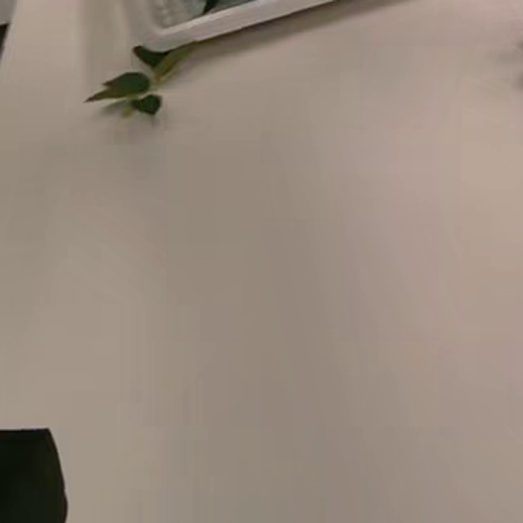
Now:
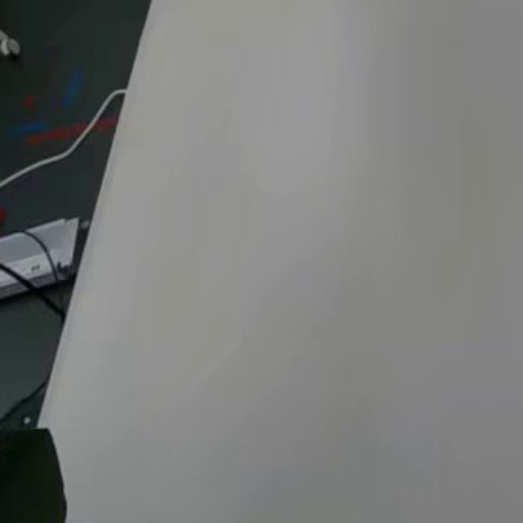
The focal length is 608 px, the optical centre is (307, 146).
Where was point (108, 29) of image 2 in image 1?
out of view
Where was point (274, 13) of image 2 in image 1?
[100, 161]
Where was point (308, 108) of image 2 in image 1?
[135, 247]
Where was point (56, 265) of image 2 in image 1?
out of view
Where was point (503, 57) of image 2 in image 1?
[298, 194]
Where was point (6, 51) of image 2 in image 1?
out of view
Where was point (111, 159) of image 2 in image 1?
out of view
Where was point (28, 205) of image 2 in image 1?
out of view
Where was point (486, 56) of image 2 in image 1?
[285, 193]
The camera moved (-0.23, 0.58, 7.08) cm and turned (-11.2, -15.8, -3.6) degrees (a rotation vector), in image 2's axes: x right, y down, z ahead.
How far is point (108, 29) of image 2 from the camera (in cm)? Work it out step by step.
Match in image 1: out of view, so can't triangulate
Depth: about 203.8 cm
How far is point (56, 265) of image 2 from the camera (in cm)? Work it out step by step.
Match in image 1: out of view, so can't triangulate
Depth: about 133.9 cm
